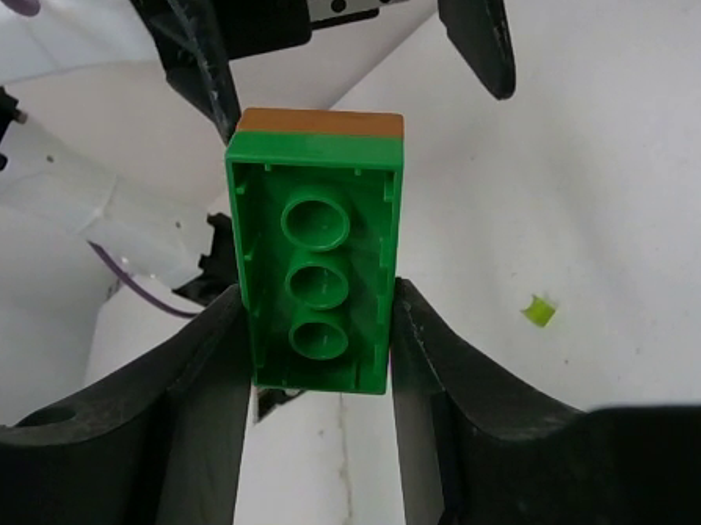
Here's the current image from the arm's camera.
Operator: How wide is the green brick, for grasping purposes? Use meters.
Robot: 0.031 m
